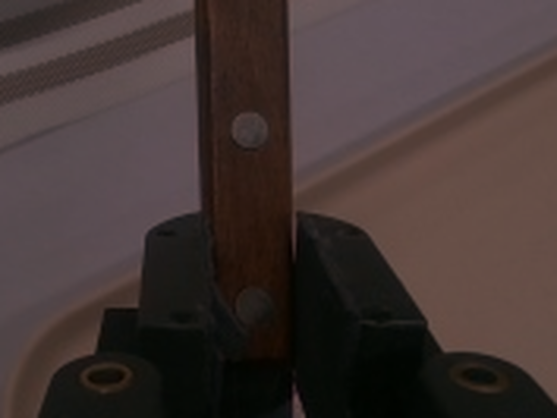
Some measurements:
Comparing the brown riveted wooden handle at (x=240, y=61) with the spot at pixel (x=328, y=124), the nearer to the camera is the brown riveted wooden handle at (x=240, y=61).
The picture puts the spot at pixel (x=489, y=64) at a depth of 29.6 centimetres.
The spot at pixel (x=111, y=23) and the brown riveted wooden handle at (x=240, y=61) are 15.6 centimetres apart.
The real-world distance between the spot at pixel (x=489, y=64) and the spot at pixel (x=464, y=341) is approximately 12.8 centimetres.
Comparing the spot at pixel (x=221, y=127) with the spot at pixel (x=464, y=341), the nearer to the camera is the spot at pixel (x=221, y=127).
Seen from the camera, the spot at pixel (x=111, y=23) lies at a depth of 24.6 centimetres.
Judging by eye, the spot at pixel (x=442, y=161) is 25.4 centimetres from the camera.
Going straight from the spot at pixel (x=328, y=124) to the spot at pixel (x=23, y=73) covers 10.8 centimetres.
